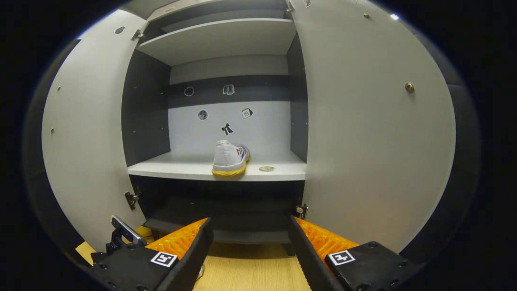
[request] Please work out how wide the white shoe is. Roughly is fine. Tell me briefly.
[reply] About 6 cm across.
[request] Tell me the distance from the viewpoint to the white shoe. Roughly is fine. Answer in a sentence.
[reply] I'd say 27 cm.
